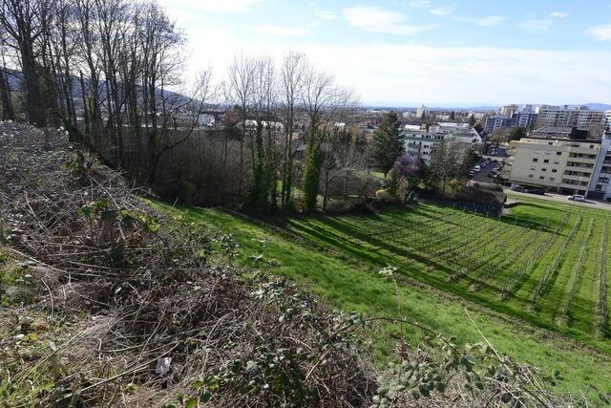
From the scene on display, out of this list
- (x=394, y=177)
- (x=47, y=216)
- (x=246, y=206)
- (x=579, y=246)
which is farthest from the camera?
(x=394, y=177)

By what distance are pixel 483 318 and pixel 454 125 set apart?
208 feet

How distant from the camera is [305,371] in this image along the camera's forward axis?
2.42m

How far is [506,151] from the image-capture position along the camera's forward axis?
213ft

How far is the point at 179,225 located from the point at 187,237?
0.53 metres

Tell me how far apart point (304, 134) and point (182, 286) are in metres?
21.5

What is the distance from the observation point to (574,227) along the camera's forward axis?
2706 cm

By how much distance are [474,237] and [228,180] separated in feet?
54.4

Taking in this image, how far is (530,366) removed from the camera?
7.62 ft

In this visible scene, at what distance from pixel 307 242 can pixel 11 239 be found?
12.3m

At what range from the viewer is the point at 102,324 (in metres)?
2.62

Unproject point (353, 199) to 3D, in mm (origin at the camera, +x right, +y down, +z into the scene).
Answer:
(3706, -367, 25391)

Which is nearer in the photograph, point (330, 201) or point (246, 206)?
point (246, 206)

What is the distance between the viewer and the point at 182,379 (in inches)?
89.8

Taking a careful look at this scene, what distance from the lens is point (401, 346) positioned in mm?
2793

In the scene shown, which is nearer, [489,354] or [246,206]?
[489,354]

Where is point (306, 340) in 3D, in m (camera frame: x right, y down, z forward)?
(0.01, 1.08, 2.62)

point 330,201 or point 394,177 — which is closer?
point 330,201

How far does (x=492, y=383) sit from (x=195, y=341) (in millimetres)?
2095

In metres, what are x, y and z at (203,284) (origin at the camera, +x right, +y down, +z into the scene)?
(-0.97, 0.76, 3.14)

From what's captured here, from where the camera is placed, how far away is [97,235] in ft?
12.1

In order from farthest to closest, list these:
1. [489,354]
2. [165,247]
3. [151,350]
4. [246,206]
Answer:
[246,206] → [165,247] → [151,350] → [489,354]

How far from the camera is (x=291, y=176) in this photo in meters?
20.8
